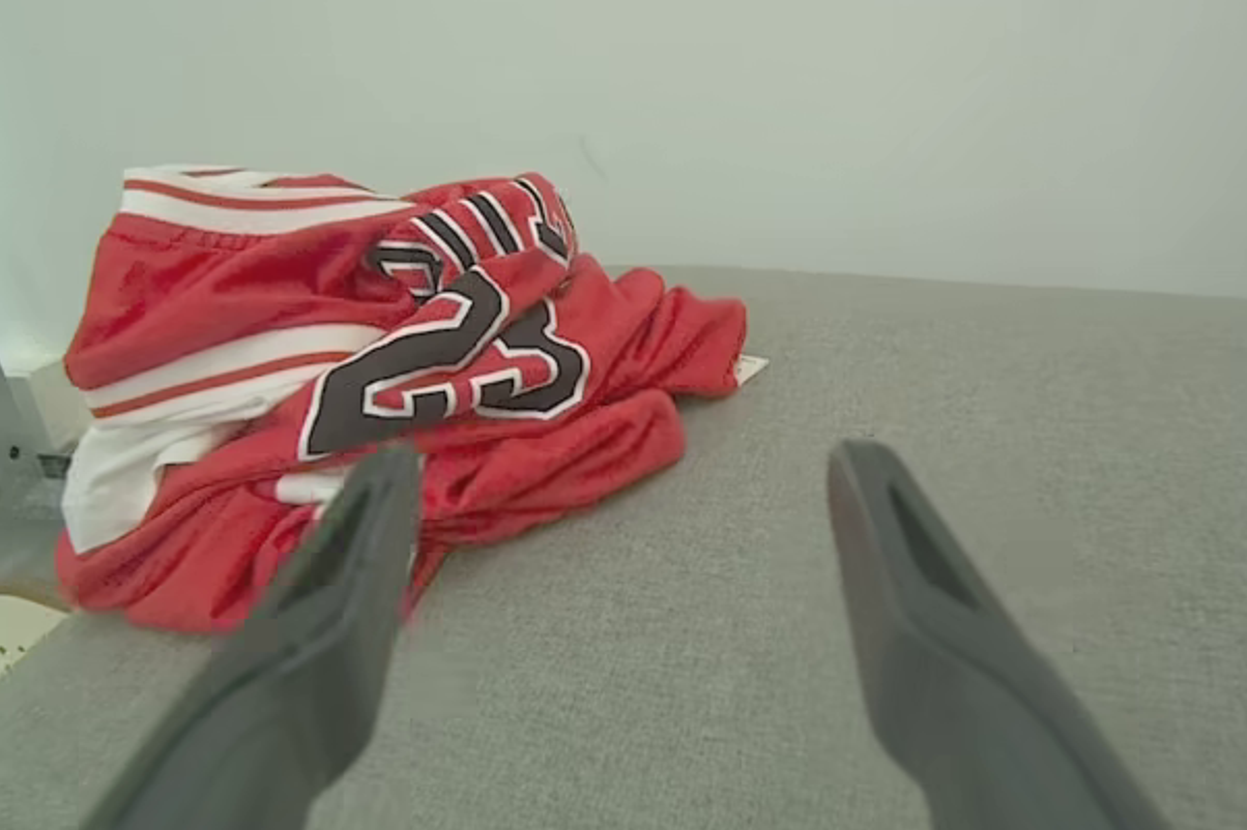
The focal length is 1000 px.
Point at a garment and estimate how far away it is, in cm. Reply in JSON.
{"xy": [328, 317], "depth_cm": 31.2}
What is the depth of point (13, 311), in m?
0.91
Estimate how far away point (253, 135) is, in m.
0.77
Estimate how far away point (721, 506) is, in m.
0.34
